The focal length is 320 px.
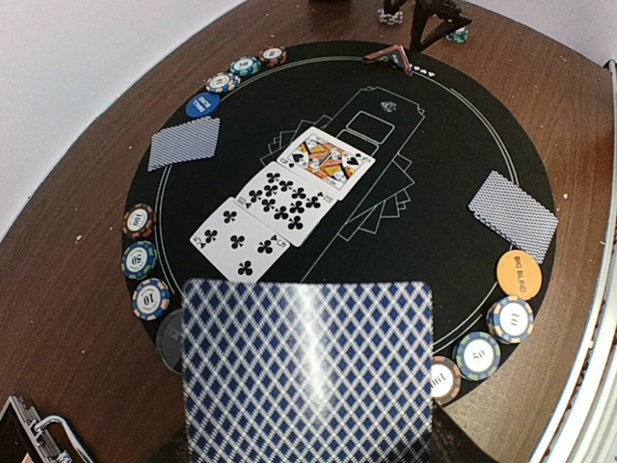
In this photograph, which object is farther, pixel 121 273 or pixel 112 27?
pixel 112 27

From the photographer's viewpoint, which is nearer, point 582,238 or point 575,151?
point 582,238

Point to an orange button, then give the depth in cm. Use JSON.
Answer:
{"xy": [521, 274], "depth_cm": 25.6}

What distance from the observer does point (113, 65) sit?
413 millimetres

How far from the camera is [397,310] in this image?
7.2 centimetres

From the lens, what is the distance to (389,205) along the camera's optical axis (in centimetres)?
29.9

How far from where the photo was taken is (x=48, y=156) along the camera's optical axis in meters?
0.39

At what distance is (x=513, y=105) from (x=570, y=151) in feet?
0.31

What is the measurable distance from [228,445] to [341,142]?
316mm

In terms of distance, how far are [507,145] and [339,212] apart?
0.706ft

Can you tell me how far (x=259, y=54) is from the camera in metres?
0.41

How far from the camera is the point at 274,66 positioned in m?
0.41

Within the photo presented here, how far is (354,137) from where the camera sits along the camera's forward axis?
0.34 meters

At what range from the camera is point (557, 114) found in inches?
13.27

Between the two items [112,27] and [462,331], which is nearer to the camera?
[462,331]

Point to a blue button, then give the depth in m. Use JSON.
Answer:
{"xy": [202, 104], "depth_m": 0.382}

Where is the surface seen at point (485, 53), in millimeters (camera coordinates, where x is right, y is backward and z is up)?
(258, -395, 287)

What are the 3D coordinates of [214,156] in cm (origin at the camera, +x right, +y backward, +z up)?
(-11.5, -34.6, 9.5)
